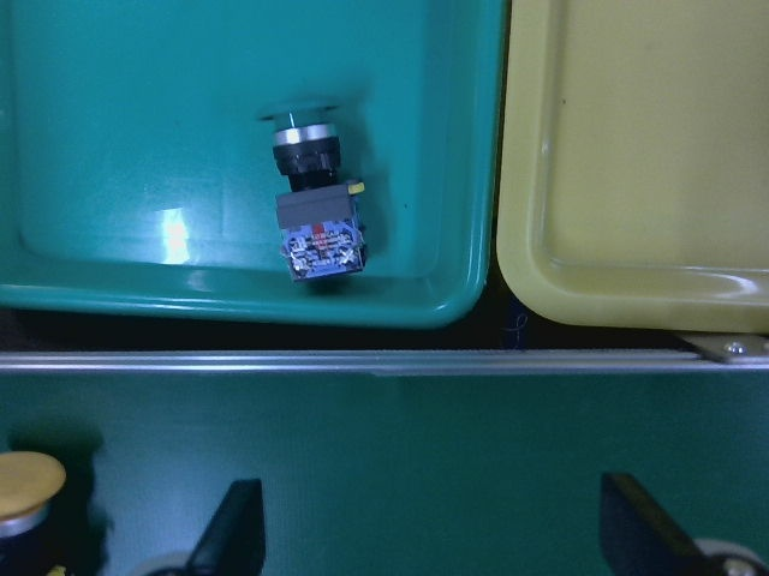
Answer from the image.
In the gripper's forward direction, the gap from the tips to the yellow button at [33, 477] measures 4 cm.
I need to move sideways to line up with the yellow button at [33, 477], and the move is 14 cm left.
